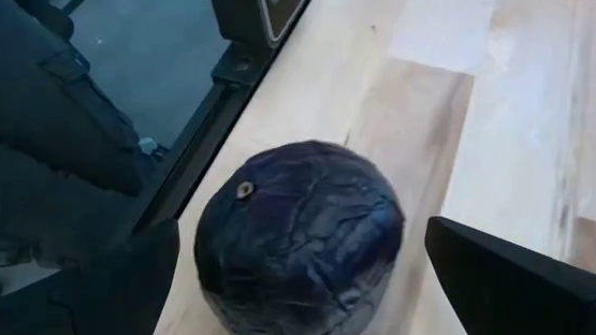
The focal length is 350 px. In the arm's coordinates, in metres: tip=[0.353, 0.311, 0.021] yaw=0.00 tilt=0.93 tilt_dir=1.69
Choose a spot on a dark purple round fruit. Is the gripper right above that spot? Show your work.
Dark purple round fruit: pixel (299, 235)
Where the gripper would land: (309, 231)
Error right in the picture ≈ -0.001 m
Error up in the picture ≈ -0.012 m
Picture right, in the arm's axes = (cos(yaw), sin(yaw)) = (cos(0.00), sin(0.00)) = (1.000, 0.000)
Picture up, in the arm's axes = (-sin(yaw), cos(yaw)) = (0.000, 1.000)
Move = error right × picture right + error up × picture up = -0.001 × (1.000, 0.000) + (-0.012) × (0.000, 1.000) = (-0.001, -0.012) m
Goal = tip + move = (0.353, 0.311) + (-0.001, -0.012) = (0.352, 0.299) m
Distance to move = √((-0.001)² + (-0.012)²) = 0.012 m
Lined up (within 0.02 m)? 0.012 < 0.02, so yes
